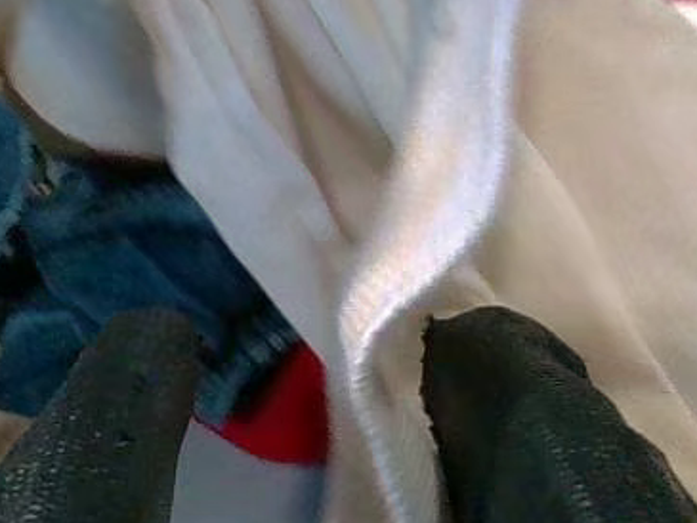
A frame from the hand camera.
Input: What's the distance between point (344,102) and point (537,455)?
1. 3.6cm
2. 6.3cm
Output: 2
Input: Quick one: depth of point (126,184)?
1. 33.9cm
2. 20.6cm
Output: 2
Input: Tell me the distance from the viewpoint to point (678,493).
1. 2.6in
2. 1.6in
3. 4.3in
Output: 1
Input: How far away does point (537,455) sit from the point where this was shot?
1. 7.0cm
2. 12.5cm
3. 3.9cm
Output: 1
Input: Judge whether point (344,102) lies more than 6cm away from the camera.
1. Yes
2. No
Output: 1
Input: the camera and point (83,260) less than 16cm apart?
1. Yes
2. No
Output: 2
